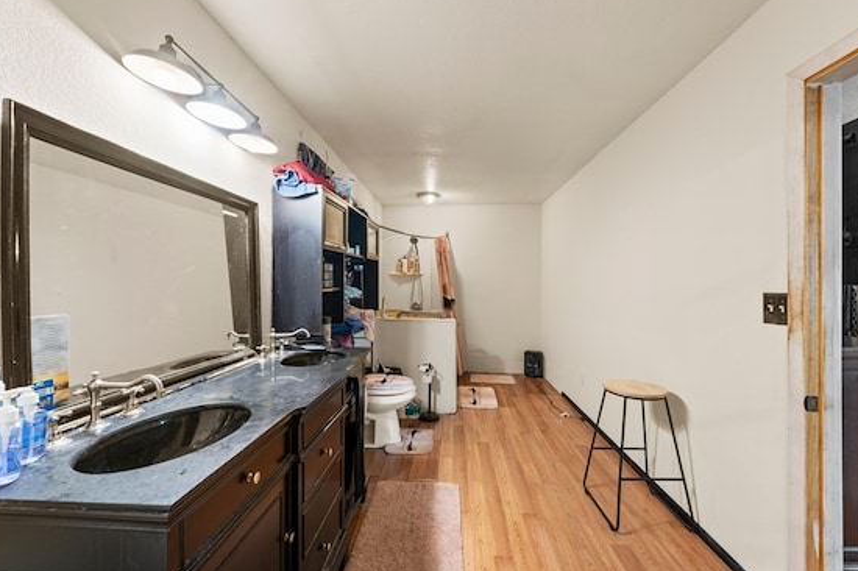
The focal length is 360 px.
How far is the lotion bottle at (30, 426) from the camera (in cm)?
81.1
